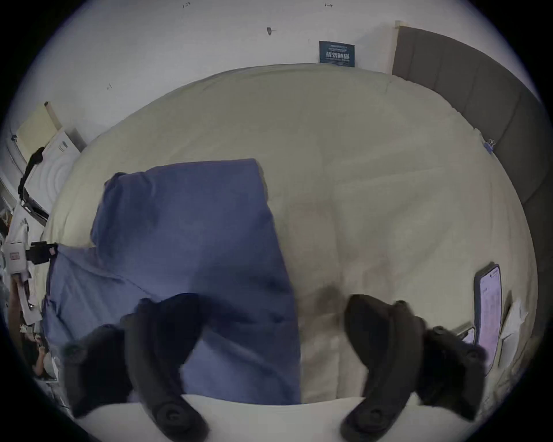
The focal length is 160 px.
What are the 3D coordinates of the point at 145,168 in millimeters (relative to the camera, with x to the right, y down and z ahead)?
(-192, -78, 182)

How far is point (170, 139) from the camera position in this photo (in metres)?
0.209

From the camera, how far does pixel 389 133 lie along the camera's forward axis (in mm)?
162

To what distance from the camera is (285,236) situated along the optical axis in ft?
0.388

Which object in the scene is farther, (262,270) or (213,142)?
(213,142)

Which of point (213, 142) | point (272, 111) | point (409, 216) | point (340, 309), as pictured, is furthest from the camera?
point (272, 111)

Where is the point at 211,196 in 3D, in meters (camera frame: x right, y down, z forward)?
(-0.059, -0.023, 0.140)

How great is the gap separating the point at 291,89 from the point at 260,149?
0.207m

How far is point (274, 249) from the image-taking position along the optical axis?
11.6cm

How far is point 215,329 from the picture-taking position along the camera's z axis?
4.84 inches

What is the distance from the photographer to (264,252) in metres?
0.130

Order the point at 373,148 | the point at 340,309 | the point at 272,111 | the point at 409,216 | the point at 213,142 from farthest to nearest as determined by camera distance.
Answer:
the point at 272,111, the point at 213,142, the point at 373,148, the point at 409,216, the point at 340,309

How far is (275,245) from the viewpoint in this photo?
11.6 centimetres

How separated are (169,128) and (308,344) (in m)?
0.373

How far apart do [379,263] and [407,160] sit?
130 millimetres

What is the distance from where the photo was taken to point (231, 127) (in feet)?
0.641

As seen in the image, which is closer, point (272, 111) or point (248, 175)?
point (248, 175)

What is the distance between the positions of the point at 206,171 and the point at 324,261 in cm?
14.0

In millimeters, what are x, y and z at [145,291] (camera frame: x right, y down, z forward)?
(-161, 86, 147)

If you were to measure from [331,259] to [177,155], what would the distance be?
0.216m

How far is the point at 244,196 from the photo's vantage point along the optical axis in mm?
136

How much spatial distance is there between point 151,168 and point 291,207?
8.04 inches

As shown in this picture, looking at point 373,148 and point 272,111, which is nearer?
point 373,148
